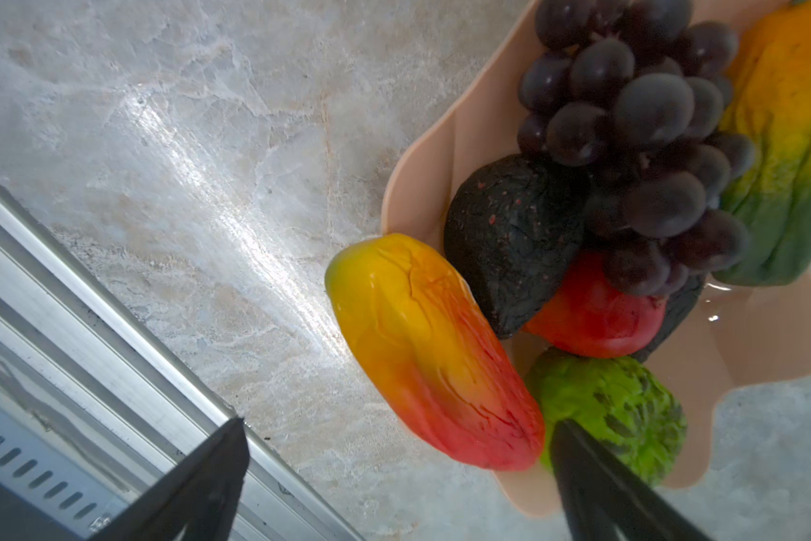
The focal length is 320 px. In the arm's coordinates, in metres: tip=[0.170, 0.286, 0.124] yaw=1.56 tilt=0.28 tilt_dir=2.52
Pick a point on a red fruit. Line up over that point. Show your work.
Red fruit: pixel (593, 321)
Spot straight below the gripper: (397, 387)
Error right in the image ≈ 0.093 m
Error up in the image ≈ 0.009 m
Image right, in the arm's axes = (cos(yaw), sin(yaw)) = (cos(1.56), sin(1.56)) = (0.011, 1.000)
Image up, in the arm's axes = (-sin(yaw), cos(yaw)) = (-1.000, 0.011)
Move = error right × image right + error up × image up = 0.093 × (0.011, 1.000) + 0.009 × (-1.000, 0.011) = (-0.008, 0.093) m
Goal = tip + move = (0.170, 0.286) + (-0.008, 0.093) = (0.162, 0.379) m
Length of the move = √((-0.008)² + 0.093²) = 0.093 m
Lined up already (within 0.02 m)? 0.093 ≥ 0.02, so no
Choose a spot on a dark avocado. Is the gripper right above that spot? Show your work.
Dark avocado: pixel (513, 225)
Spot straight below the gripper: (397, 387)
Error right in the image ≈ 0.052 m
Error up in the image ≈ 0.050 m
Image right, in the arm's axes = (cos(yaw), sin(yaw)) = (cos(1.56), sin(1.56)) = (0.011, 1.000)
Image up, in the arm's axes = (-sin(yaw), cos(yaw)) = (-1.000, 0.011)
Move = error right × image right + error up × image up = 0.052 × (0.011, 1.000) + 0.050 × (-1.000, 0.011) = (-0.049, 0.053) m
Goal = tip + move = (0.170, 0.286) + (-0.049, 0.053) = (0.121, 0.339) m
Length of the move = √((-0.049)² + 0.053²) = 0.072 m
Lined up (within 0.02 m)? 0.072 ≥ 0.02, so no
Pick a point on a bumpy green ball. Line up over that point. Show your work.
Bumpy green ball: pixel (606, 393)
Spot straight below the gripper: (397, 387)
Error right in the image ≈ 0.097 m
Error up in the image ≈ -0.021 m
Image right, in the arm's axes = (cos(yaw), sin(yaw)) = (cos(1.56), sin(1.56)) = (0.011, 1.000)
Image up, in the arm's axes = (-sin(yaw), cos(yaw)) = (-1.000, 0.011)
Move = error right × image right + error up × image up = 0.097 × (0.011, 1.000) + (-0.021) × (-1.000, 0.011) = (0.022, 0.097) m
Goal = tip + move = (0.170, 0.286) + (0.022, 0.097) = (0.192, 0.383) m
Length of the move = √(0.022² + 0.097²) = 0.099 m
Lined up already (within 0.02 m)? 0.099 ≥ 0.02, so no
